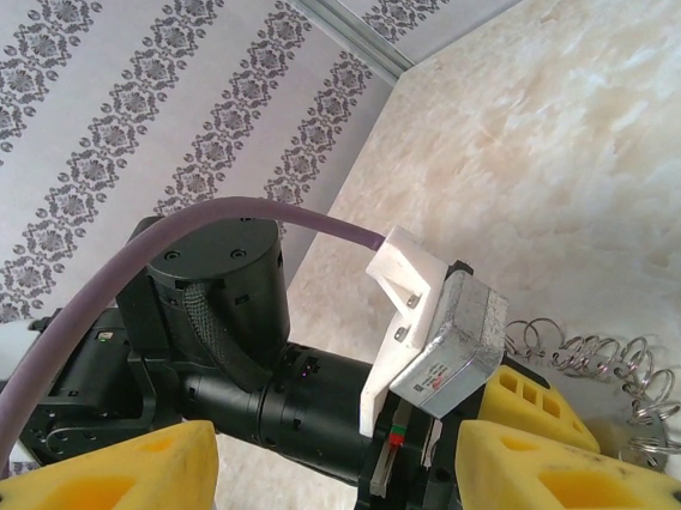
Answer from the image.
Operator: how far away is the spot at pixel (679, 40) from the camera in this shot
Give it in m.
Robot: approx. 0.320 m
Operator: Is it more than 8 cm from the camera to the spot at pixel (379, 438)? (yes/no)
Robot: yes
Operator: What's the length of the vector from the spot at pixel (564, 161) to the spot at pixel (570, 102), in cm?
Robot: approx. 6.4 cm
